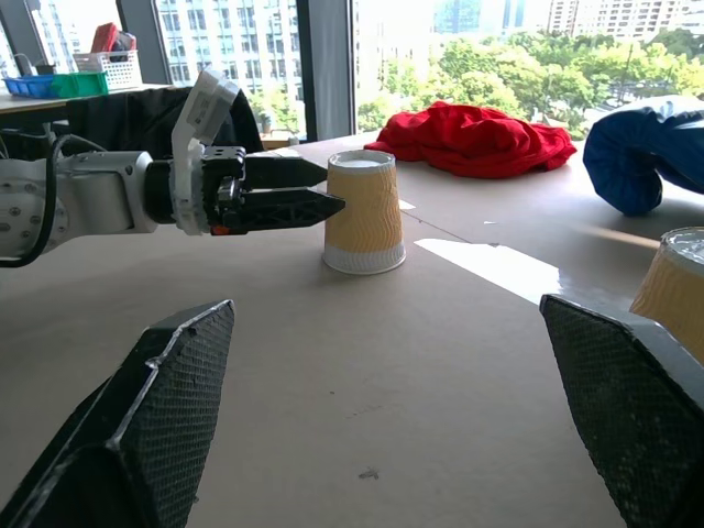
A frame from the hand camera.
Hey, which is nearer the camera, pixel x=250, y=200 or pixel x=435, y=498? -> pixel x=435, y=498
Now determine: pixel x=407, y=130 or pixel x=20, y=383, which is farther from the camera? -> pixel x=407, y=130
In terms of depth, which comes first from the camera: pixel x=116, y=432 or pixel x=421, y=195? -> pixel x=116, y=432
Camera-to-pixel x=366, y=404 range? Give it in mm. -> approx. 232 mm
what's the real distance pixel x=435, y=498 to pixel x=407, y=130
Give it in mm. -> approx. 518 mm
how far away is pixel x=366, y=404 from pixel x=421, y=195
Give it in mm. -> approx. 313 mm
